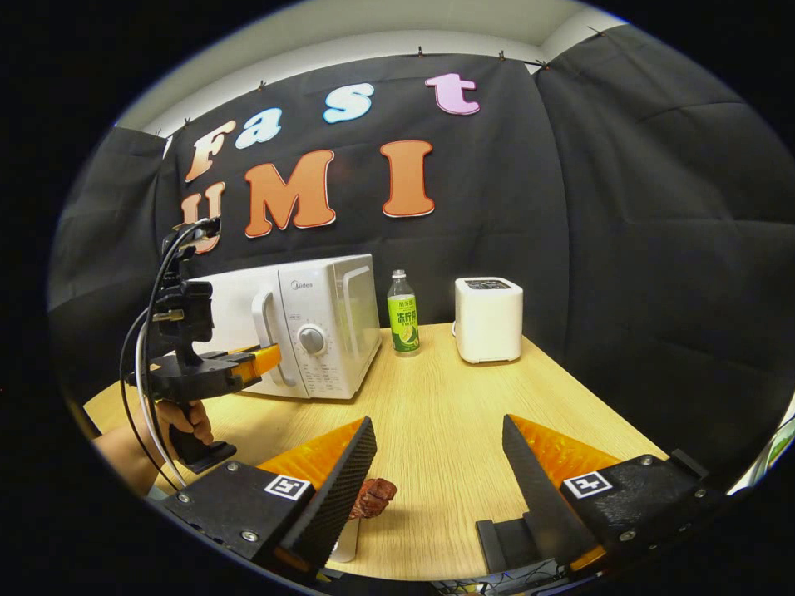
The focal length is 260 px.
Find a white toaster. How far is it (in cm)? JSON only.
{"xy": [488, 298], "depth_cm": 45.5}
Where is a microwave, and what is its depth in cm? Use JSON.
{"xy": [299, 306], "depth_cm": 33.0}
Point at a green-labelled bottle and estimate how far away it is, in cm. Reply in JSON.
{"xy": [399, 295], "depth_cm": 54.8}
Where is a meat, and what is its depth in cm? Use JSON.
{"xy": [377, 493], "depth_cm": 12.2}
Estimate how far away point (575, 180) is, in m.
0.676
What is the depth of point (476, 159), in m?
0.690
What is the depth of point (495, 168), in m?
0.700
